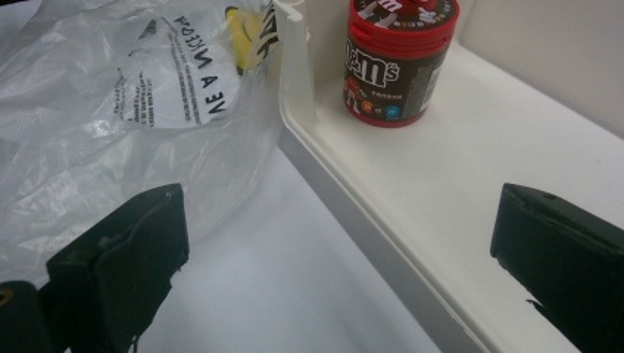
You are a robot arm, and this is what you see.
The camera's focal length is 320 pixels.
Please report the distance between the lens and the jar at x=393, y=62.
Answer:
roughly 18.6 centimeters
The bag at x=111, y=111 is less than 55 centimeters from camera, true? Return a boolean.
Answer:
true
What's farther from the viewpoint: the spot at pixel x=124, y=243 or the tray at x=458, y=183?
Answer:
the tray at x=458, y=183
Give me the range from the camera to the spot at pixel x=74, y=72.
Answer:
roughly 21.3 centimeters
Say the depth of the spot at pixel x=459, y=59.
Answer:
roughly 27.6 centimeters
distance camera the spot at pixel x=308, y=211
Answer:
roughly 19.2 centimeters
